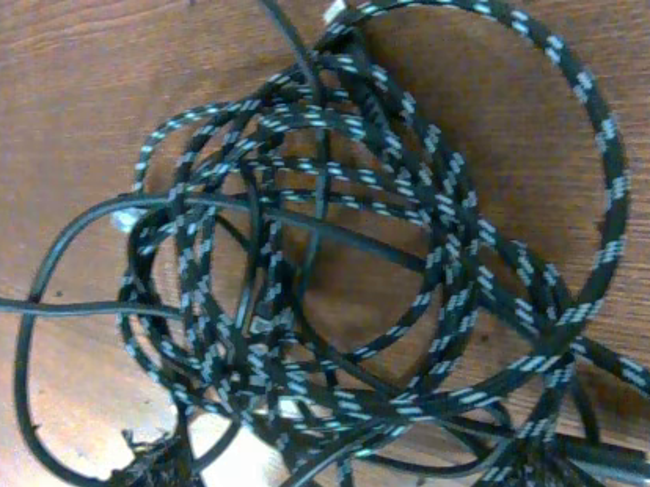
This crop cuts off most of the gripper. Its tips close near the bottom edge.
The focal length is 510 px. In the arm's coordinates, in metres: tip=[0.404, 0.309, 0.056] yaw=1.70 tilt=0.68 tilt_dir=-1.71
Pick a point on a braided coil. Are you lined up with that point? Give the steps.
Braided coil: pixel (366, 269)
Where the gripper would land, going straight down: (414, 426)
Gap right in the image ~ -0.047 m
Gap up in the image ~ 0.019 m
Image right, in the arm's axes = (cos(yaw), sin(yaw)) = (cos(1.70), sin(1.70)) = (-0.129, 0.992)
Image up, in the arm's axes = (-sin(yaw), cos(yaw)) = (-0.992, -0.129)
Move = gap right * image right + gap up * image up = -0.047 * (-0.129, 0.992) + 0.019 * (-0.992, -0.129) = (-0.013, -0.049) m
Goal = tip + move = (0.404, 0.309) + (-0.013, -0.049) = (0.391, 0.260) m
Distance to move = sqrt((-0.013)**2 + (-0.049)**2) = 0.051 m
Lined up (within 0.02 m)? 0.051 >= 0.02, so no
